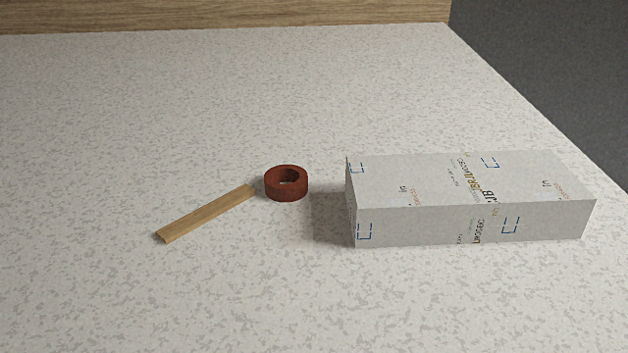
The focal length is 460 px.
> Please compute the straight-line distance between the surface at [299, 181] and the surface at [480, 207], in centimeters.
19 cm.
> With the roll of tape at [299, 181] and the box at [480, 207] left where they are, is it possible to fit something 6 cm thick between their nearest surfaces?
No.
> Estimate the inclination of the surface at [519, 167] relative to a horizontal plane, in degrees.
0°.
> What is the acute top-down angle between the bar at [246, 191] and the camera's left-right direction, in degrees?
46°.
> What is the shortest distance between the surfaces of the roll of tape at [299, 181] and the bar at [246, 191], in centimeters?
1 cm.
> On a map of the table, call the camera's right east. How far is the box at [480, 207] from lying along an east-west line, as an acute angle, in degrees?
3°.
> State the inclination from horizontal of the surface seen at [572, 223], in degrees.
90°.
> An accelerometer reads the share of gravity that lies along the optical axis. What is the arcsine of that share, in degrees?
34°.
